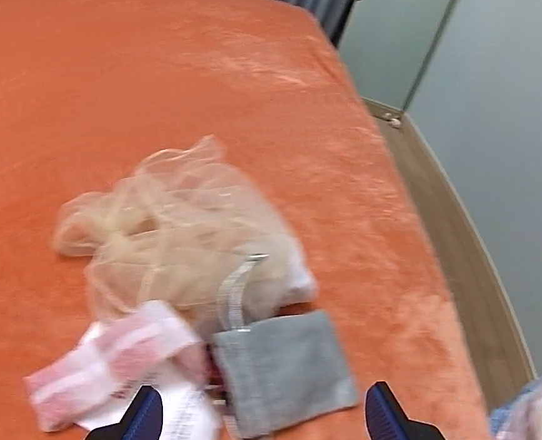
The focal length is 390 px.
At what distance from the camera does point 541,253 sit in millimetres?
1036

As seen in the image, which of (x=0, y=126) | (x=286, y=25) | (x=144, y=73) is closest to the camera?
(x=0, y=126)

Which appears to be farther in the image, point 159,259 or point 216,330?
point 159,259

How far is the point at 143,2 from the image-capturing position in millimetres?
840

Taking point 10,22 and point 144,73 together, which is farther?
point 10,22

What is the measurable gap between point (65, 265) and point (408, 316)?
0.298 meters

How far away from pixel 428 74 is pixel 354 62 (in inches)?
15.76

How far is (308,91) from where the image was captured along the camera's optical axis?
632mm

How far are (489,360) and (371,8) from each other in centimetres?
167.8

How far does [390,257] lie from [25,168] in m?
0.380

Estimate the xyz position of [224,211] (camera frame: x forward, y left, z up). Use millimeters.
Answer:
(280, 34, 6)

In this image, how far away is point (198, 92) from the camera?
0.519 meters

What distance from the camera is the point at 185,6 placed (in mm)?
876

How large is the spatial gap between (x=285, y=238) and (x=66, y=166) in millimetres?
231

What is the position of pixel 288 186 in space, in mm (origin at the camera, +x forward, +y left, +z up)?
(413, -18, 36)

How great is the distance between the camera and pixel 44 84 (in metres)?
0.445

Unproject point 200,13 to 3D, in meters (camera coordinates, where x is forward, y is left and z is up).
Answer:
(0.848, 0.166, 0.521)

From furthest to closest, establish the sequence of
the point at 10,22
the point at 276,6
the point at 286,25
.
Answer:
the point at 276,6, the point at 286,25, the point at 10,22

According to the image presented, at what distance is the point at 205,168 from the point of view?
1.067 ft

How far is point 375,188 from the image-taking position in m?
0.472

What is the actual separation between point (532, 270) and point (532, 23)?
99.5cm

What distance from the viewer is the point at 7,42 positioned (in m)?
0.533

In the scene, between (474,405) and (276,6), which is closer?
(474,405)
